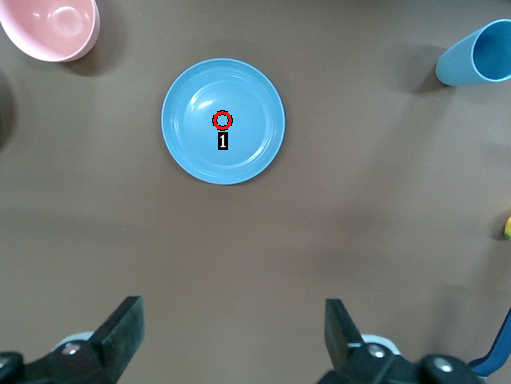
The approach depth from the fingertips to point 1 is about 370 mm.
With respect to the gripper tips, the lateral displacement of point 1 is 44 mm to the left.
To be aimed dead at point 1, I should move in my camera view up.
